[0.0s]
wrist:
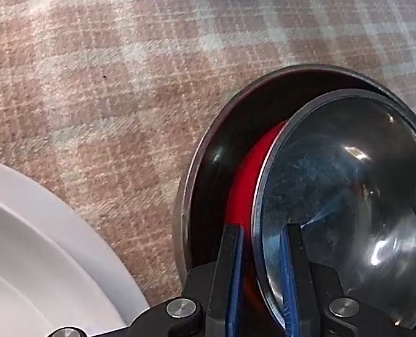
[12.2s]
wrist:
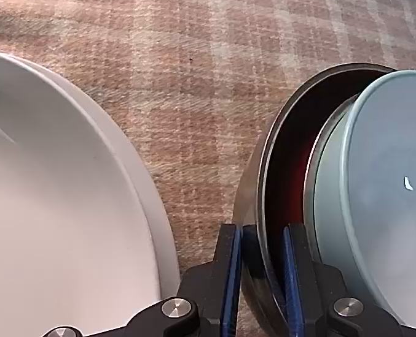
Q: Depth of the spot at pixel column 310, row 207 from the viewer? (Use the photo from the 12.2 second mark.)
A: Approx. 12.1 centimetres.
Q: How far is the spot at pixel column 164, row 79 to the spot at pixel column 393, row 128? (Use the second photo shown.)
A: Approx. 12.6 centimetres.
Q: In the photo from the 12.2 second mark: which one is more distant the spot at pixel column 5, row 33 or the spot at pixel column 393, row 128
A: The spot at pixel column 5, row 33.
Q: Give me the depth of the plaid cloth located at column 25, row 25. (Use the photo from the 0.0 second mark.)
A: Approx. 18.0 centimetres.
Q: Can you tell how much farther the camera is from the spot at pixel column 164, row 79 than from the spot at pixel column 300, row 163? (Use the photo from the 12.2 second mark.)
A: Approx. 6.8 centimetres.
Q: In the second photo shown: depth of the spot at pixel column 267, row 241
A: Approx. 12.5 centimetres.
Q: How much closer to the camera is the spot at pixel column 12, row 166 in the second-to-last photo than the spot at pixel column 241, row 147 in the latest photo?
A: 4.1 centimetres.
